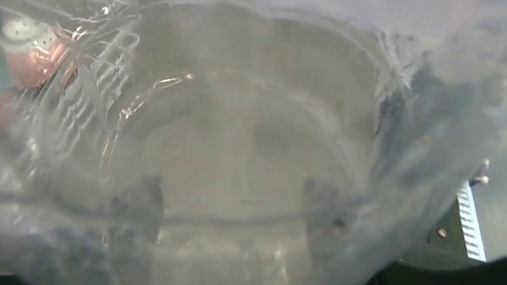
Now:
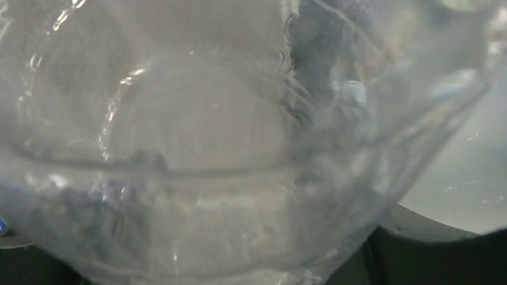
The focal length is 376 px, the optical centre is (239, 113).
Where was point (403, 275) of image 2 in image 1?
on the gripper
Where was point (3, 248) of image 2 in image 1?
on the gripper
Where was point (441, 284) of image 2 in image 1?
on the gripper
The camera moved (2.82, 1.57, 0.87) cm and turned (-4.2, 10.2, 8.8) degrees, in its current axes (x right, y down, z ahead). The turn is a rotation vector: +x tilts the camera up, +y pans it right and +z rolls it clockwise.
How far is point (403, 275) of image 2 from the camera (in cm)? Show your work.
In image 1: it moves with the camera, so can't triangulate
Depth by eye ≈ 3.2 cm
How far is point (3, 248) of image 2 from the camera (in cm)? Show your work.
In image 1: it moves with the camera, so can't triangulate
Depth by eye ≈ 3.3 cm
